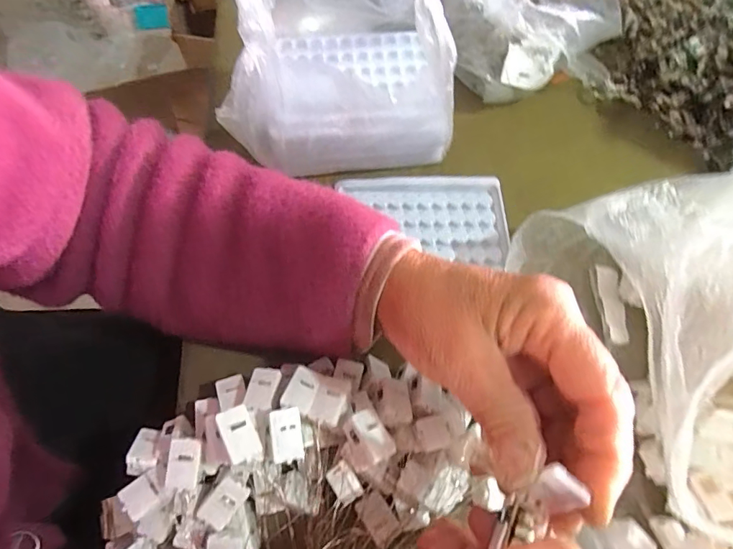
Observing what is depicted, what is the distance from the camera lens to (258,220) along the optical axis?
9.54 inches

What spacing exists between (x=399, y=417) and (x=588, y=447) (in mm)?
103

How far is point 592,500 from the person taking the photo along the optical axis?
0.573 ft

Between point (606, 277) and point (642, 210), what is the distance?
2.87 inches

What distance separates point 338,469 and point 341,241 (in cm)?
12.5

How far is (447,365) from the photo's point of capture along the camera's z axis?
0.199 metres

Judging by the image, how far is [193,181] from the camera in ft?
0.843

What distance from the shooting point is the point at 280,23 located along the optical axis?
38.2cm

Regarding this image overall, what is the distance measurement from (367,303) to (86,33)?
1.460 meters

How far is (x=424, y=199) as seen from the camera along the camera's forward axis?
35.9 cm

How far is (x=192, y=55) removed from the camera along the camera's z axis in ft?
3.168

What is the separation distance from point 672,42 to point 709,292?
0.875ft

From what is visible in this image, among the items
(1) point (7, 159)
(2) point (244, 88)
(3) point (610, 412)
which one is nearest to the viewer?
(3) point (610, 412)

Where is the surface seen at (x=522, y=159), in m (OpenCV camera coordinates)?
(0.133, -0.099, 0.403)

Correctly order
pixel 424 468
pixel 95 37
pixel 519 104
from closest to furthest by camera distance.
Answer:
pixel 424 468 → pixel 519 104 → pixel 95 37

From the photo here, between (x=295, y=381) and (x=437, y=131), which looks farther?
(x=437, y=131)

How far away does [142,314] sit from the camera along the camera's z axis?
28.7 centimetres

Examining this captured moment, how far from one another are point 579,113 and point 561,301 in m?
0.283

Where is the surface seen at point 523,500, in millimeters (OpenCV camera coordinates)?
(64, 93, 192)

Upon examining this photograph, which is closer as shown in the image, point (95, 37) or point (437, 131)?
point (437, 131)

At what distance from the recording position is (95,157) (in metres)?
0.255

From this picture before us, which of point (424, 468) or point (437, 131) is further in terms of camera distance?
point (437, 131)

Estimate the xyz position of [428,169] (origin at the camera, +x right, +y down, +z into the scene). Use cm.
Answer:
(4.9, -8.5, 37.2)
